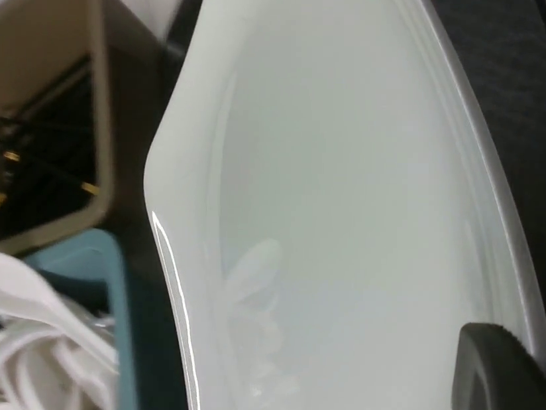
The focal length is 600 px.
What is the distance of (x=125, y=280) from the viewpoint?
0.407 m

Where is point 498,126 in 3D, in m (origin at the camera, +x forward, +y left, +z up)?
(0.352, -0.133, 0.046)

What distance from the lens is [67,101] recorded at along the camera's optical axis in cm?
60.8

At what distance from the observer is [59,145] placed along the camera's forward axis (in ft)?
1.944

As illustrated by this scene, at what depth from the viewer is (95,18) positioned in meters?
0.469

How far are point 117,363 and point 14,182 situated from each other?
0.324m

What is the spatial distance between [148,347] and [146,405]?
0.039m

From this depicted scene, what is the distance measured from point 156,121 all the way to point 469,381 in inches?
17.41

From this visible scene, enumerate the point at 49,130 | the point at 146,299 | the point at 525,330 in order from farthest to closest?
1. the point at 49,130
2. the point at 146,299
3. the point at 525,330

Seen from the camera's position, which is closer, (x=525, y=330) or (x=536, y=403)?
(x=536, y=403)

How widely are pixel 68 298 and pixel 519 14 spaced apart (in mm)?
369

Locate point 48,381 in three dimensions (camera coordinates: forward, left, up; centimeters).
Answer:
(44.3, 16.6, -13.0)

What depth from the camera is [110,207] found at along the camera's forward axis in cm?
42.7

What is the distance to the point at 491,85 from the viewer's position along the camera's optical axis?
358mm

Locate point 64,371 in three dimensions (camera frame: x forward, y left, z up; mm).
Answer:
(452, 157, -126)

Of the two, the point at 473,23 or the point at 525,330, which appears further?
the point at 473,23

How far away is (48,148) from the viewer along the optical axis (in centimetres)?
60.5

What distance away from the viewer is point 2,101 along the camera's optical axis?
0.661 metres

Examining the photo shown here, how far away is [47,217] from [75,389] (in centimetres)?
20.5

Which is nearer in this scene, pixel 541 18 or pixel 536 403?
pixel 536 403

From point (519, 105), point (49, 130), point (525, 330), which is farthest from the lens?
point (49, 130)

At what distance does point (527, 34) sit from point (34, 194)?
47.7 centimetres

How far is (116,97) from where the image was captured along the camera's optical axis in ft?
1.506
